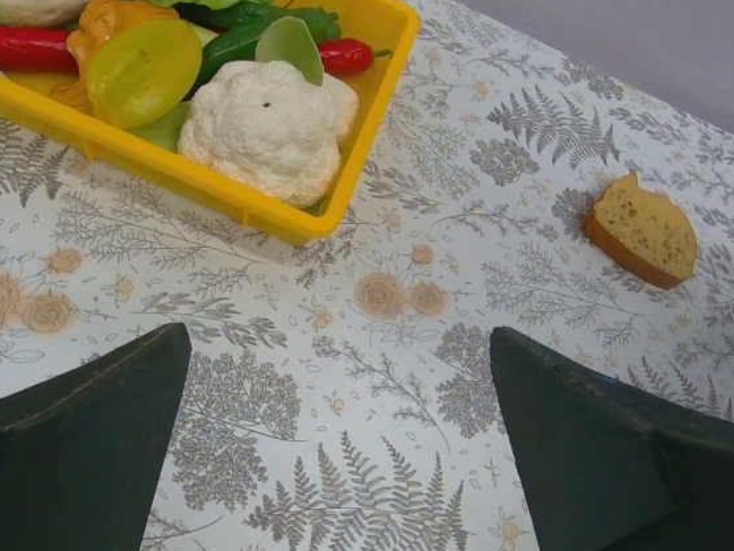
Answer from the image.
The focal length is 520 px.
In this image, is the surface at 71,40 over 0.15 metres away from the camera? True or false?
true

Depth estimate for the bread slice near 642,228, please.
0.495 metres

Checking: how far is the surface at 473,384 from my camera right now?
0.412 metres

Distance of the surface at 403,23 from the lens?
0.451 metres

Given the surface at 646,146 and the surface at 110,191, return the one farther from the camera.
the surface at 646,146

